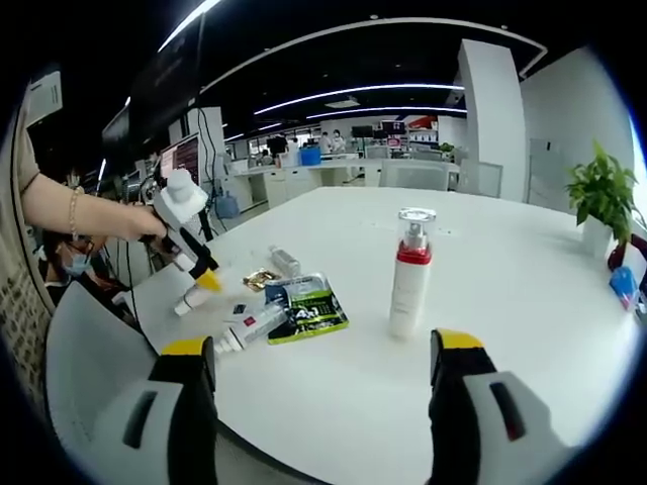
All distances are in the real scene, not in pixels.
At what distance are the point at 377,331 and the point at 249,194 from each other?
3.985m

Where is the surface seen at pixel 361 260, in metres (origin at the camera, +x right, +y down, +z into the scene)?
(0.085, 0.039, 0.450)

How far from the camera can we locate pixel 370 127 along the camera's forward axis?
15.751 ft

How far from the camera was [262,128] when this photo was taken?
16.569ft

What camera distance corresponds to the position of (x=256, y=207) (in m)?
3.907

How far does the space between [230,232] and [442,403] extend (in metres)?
0.753

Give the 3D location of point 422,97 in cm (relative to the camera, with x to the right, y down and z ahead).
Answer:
(272.6, -392.6, 430.4)

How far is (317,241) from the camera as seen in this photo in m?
0.560

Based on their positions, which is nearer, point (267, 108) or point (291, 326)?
point (291, 326)

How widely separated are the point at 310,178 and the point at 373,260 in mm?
2501

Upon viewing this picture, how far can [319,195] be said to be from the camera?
3.514 feet

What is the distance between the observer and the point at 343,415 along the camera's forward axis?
6.47 inches

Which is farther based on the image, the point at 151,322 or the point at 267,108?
the point at 267,108

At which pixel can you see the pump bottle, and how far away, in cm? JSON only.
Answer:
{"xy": [409, 278], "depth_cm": 20.8}

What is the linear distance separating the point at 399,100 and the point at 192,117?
530.6 cm

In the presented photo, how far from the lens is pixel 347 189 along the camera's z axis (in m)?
1.137

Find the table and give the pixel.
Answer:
[505,333]

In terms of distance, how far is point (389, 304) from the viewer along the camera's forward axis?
31.4cm

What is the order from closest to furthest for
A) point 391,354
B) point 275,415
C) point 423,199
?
point 275,415 < point 391,354 < point 423,199
